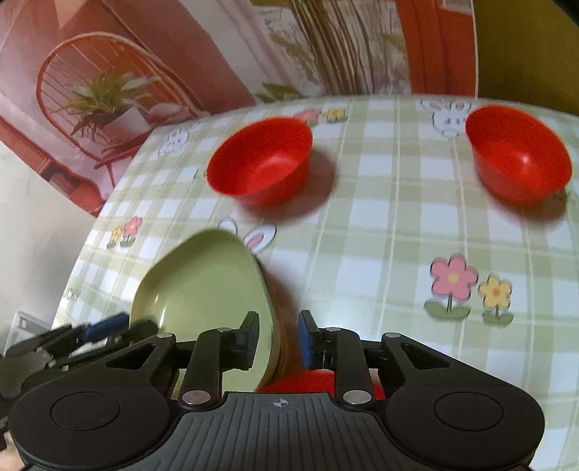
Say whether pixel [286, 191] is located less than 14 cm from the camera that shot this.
No
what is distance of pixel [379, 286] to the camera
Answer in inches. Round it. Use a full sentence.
Along the camera's viewing axis, pixel [379, 286] is 8 in out.
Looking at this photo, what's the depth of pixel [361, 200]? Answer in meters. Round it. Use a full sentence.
Pixel [361, 200] has a depth from the camera of 0.26 m.
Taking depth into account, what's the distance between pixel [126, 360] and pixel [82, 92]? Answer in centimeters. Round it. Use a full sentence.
Between pixel [126, 360] and pixel [82, 92], the distance is 65 cm.
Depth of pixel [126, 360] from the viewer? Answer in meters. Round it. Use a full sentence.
Along the camera's viewing axis, pixel [126, 360] is 0.07 m out.
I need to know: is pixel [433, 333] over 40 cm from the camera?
No
